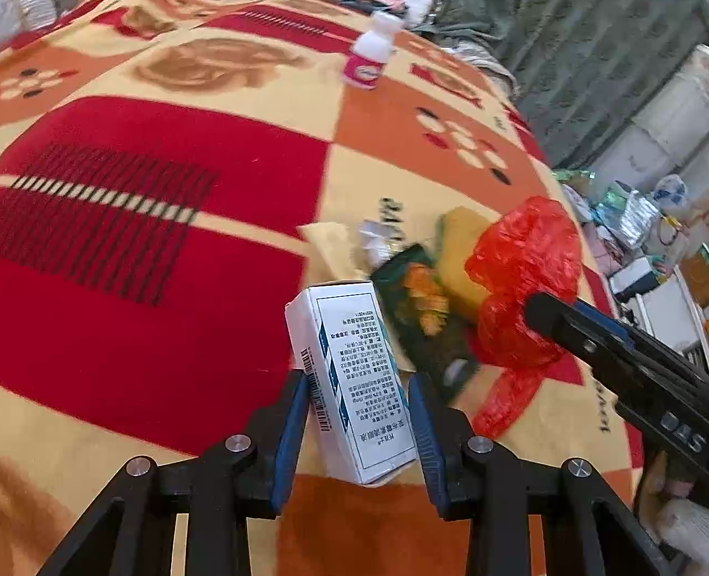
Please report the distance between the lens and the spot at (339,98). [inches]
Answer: 12.9
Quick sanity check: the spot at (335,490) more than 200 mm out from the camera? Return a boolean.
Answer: False
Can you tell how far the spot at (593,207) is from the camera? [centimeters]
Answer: 170.6
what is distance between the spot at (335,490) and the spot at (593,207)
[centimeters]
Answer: 225.7
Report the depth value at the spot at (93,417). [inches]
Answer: 4.2
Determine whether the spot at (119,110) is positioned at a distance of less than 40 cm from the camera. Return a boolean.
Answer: True
